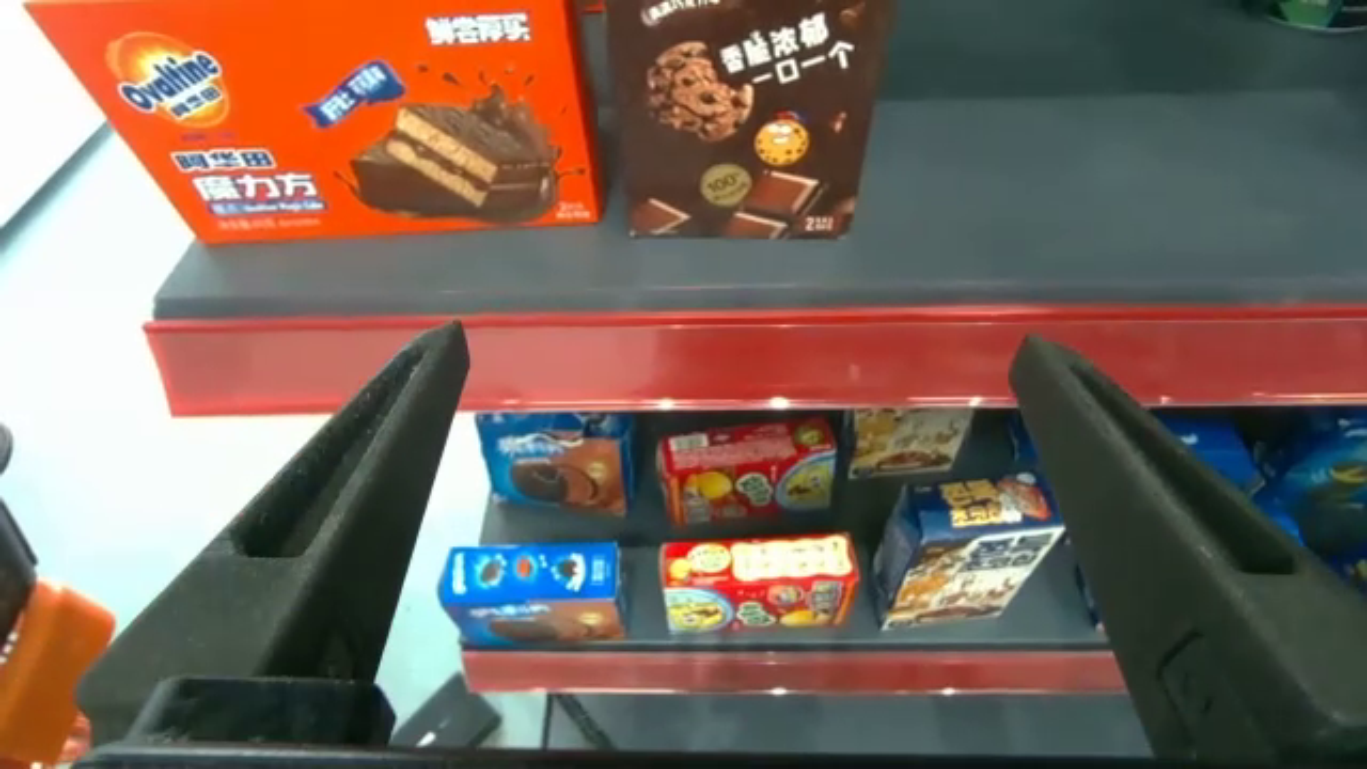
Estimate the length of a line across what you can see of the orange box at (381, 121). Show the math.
Physical span ~ 16.7 cm
Opposite edges: (110, 121), (592, 121)
Apparent span = 592 - 110 = 482 px
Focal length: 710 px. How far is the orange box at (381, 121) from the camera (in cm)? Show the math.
Distance from the camera = focal length * physical span / apparent span = 710 * 16.7 / 482 = 24.6 cm
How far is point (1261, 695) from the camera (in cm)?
7.1
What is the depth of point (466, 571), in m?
0.534
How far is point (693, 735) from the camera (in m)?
0.854
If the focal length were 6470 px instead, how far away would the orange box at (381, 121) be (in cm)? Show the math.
Distance from the camera = focal length * physical span / apparent span = 6470 * 16.7 / 482 = 224.2 cm
